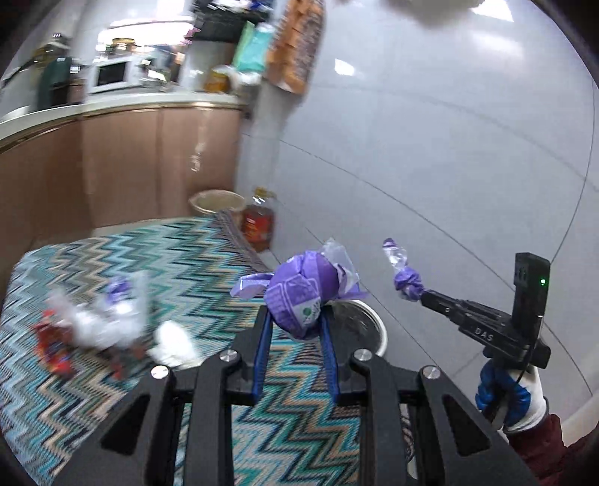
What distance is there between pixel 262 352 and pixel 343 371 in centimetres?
3.1

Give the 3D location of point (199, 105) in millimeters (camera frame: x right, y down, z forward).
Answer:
(-488, -734, 915)

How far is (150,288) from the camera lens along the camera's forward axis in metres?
0.32

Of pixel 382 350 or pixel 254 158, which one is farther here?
pixel 254 158

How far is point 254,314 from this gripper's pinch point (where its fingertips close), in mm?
227

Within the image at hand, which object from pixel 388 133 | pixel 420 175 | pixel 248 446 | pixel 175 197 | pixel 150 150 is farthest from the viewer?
pixel 175 197

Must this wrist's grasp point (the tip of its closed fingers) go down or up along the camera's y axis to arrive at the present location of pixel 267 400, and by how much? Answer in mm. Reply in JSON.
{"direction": "down", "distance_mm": 144}

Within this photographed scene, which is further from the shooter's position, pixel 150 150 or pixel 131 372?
pixel 150 150

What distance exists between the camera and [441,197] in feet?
1.50

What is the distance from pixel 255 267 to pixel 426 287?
431 mm

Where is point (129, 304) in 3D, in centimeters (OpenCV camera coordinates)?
(-23.5, 7.5, 25.5)

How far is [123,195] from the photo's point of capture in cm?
96.6

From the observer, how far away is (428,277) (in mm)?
519

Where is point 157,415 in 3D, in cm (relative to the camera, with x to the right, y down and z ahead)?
(-3.9, 4.6, 4.3)

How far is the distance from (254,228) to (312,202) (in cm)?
39.0

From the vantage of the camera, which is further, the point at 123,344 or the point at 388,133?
the point at 388,133

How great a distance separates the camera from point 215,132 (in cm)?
104.8

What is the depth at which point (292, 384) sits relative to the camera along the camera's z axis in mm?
257

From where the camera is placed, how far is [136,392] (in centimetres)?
4.9

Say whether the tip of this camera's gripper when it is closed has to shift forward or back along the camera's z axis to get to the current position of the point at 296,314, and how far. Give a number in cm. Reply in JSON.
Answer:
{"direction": "back", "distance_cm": 2.3}

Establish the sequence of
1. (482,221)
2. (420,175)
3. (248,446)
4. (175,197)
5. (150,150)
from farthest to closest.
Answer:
1. (175,197)
2. (150,150)
3. (420,175)
4. (482,221)
5. (248,446)

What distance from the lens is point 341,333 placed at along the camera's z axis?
9.1 centimetres

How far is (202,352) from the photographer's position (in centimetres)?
26.5

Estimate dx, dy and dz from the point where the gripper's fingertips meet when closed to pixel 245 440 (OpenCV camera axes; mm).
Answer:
(-56, 172, 52)

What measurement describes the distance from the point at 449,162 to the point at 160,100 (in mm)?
1209

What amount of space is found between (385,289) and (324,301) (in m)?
0.60

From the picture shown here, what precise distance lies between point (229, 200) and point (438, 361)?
1170 millimetres
